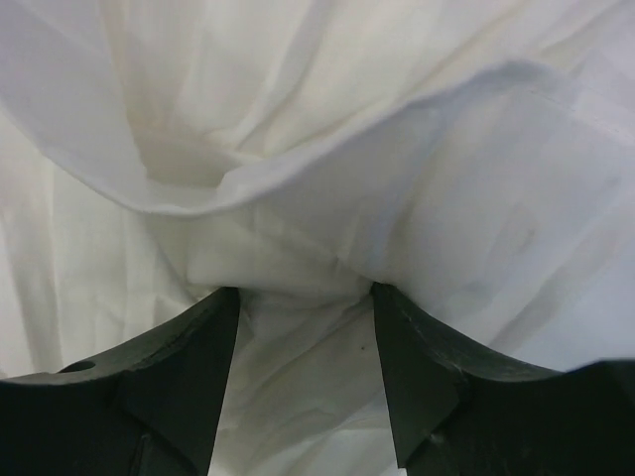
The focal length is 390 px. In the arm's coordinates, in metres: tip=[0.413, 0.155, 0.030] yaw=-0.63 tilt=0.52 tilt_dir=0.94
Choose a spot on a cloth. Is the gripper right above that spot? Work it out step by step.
Cloth: pixel (296, 153)
Where the gripper would land: (305, 291)
Gap right in the image ≈ -0.002 m
Gap up in the image ≈ 0.053 m
Image right, in the arm's axes = (cos(yaw), sin(yaw)) = (cos(-0.63), sin(-0.63)) = (0.808, -0.589)
Image up, in the arm's axes = (-sin(yaw), cos(yaw)) = (0.589, 0.808)
Move = gap right × image right + gap up × image up = -0.002 × (0.808, -0.589) + 0.053 × (0.589, 0.808) = (0.030, 0.044) m
Goal = tip + move = (0.413, 0.155) + (0.030, 0.044) = (0.443, 0.199) m
Distance to move = √(0.030² + 0.044²) = 0.053 m
Lined up (within 0.02 m)? 0.053 ≥ 0.02, so no
